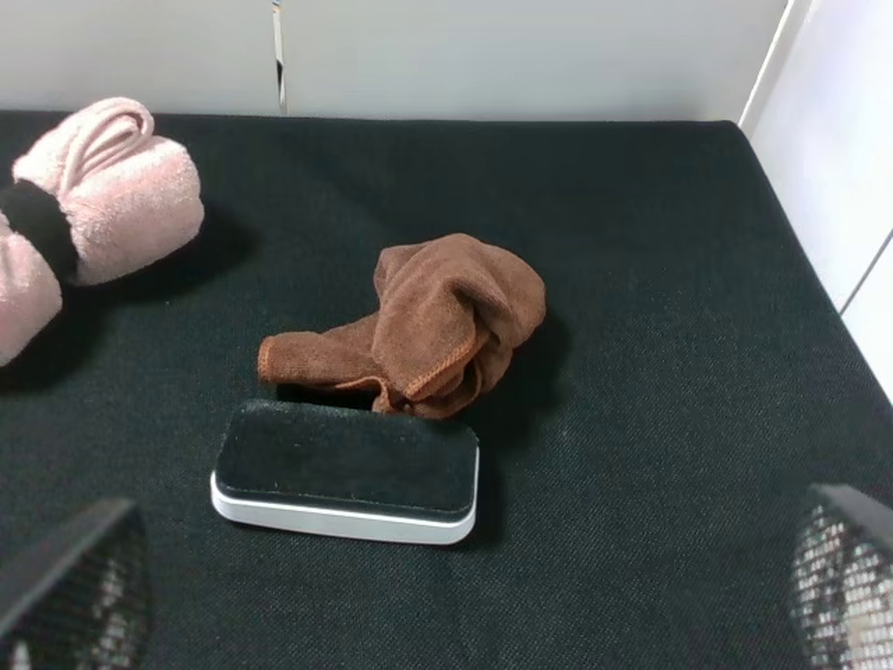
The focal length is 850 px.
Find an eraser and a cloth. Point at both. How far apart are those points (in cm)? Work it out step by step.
Eraser: pixel (346, 471), depth ≈ 40.9 cm
Cloth: pixel (434, 325), depth ≈ 41.4 cm
Gap across the image ≈ 8.2 cm
Depth gap = 41.4 - 40.9 = 0.5 cm
Total distance = √(gap across the image² + depth gap²) = √(8.2² + 0.5²) = 8.2 cm
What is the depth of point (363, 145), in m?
0.638
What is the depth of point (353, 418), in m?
0.430
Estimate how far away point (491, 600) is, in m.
0.405
